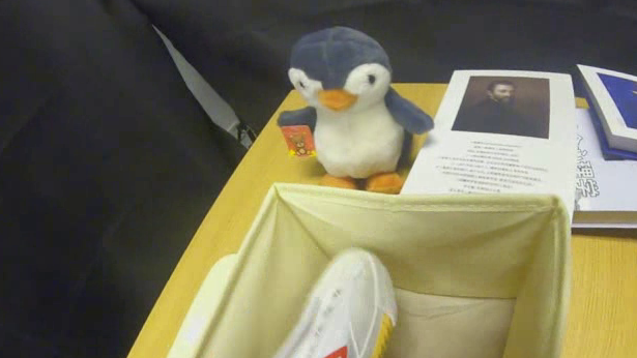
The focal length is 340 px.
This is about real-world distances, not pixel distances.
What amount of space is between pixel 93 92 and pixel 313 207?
723 mm

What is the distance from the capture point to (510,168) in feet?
0.927

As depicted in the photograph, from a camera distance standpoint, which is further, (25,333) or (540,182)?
(25,333)

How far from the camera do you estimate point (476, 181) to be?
0.291 metres

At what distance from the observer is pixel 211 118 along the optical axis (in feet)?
3.005

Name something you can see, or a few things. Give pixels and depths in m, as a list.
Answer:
- open cream fabric storage box (543, 301): 0.148 m
- plush penguin (350, 110): 0.335 m

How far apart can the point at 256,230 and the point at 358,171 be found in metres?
0.202

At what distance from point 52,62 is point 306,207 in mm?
762

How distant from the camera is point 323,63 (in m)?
0.296

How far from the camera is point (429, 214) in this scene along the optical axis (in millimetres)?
193

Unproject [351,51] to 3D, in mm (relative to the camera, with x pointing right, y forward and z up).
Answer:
(31, 288, 134)

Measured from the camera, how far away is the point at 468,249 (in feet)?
0.686

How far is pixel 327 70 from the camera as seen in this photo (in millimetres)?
298

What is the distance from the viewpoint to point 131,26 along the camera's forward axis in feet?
2.245

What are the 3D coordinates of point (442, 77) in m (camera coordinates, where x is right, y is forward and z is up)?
(0.238, 0.609, 0.238)

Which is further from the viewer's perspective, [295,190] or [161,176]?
[161,176]

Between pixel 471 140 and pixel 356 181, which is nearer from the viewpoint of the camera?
pixel 471 140

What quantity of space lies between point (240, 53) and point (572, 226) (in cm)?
74.5
